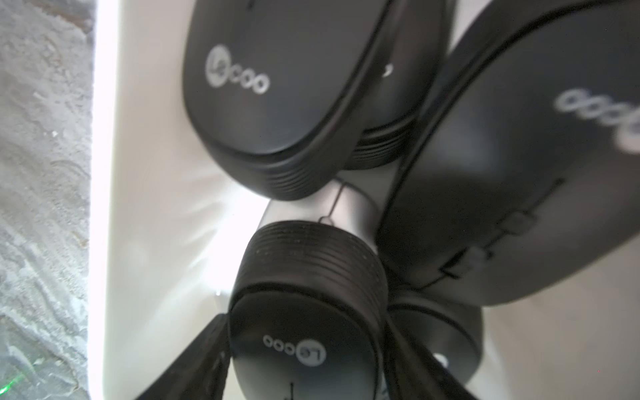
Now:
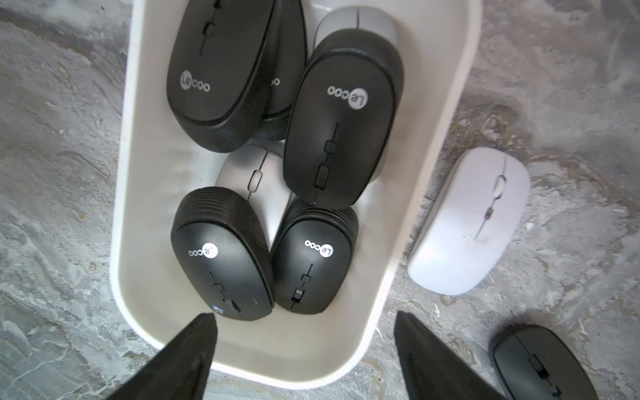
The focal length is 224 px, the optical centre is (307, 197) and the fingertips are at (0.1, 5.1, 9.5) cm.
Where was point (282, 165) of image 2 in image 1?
[375, 219]
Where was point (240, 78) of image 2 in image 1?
[336, 69]
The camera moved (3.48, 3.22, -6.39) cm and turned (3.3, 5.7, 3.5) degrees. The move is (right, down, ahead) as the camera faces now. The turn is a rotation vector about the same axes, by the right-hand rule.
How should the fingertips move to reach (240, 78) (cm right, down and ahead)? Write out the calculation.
Same point in image 1: (336, 69)
Lens distortion: small
Without the rotation = (336, 69) rotated by (-3.3, -5.7, -3.5) degrees = (306, 85)
Disparity in x = 306 - 240 = 66 px
Pixels from centre = 306 - 307 = -1 px
Depth = (focal length * move right - pixels from centre * move ahead) / disparity = (224 * 3.48 - (-1) * (-6.39)) / 66 = (779.52 - 6.39) / 66 = 773.13 / 66 = 11.7 cm
Right of the camera ≈ -3.5 cm
Down from the camera ≈ -5.8 cm
From the fingertips = (right, down, depth) - fingertips = (-3.5, -5.8, 11.7) - (0.1, 5.1, 9.5) = (-3.6, -10.9, 2.2) cm
Between the fingers? no
